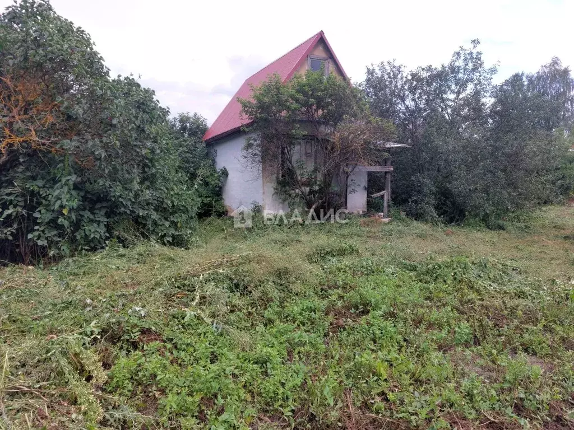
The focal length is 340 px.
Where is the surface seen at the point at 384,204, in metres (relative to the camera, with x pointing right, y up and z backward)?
(2.98, 0.32, -10.43)

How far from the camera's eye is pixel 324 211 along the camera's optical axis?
9797mm

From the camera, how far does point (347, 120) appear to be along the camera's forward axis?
343 inches

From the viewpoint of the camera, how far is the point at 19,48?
474 cm

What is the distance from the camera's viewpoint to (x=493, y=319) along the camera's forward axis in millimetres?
3592

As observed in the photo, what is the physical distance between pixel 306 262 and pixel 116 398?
3.10 m

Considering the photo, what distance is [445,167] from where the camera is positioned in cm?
1038

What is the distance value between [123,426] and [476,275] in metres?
4.46

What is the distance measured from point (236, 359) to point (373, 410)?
1.05 m

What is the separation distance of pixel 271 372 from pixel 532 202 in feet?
36.3

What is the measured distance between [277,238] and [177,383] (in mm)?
4897

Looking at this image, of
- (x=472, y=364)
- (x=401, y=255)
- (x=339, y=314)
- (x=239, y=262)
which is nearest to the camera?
(x=472, y=364)

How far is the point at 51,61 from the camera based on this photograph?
4910 millimetres

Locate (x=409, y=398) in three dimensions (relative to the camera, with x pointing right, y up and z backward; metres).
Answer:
(0.84, -1.25, -2.34)

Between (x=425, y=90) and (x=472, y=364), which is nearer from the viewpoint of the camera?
(x=472, y=364)

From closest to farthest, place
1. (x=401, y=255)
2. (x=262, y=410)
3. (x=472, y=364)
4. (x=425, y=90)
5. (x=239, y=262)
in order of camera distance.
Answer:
(x=262, y=410), (x=472, y=364), (x=239, y=262), (x=401, y=255), (x=425, y=90)

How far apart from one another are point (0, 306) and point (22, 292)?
1.13 ft

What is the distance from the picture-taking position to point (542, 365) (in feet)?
9.38

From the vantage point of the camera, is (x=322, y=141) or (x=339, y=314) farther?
(x=322, y=141)

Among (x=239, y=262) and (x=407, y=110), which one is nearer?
(x=239, y=262)

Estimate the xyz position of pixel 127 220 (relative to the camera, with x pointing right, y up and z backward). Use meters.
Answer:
(-2.71, -0.09, -5.83)

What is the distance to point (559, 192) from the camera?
15742 millimetres

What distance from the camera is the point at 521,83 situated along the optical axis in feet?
33.5
